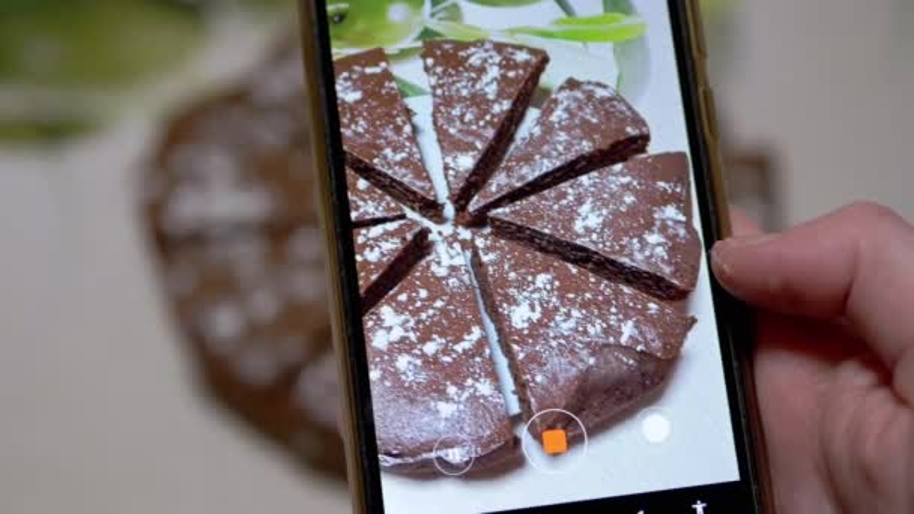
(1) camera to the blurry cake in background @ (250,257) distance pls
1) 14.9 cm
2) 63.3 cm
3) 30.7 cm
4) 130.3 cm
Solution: 2)
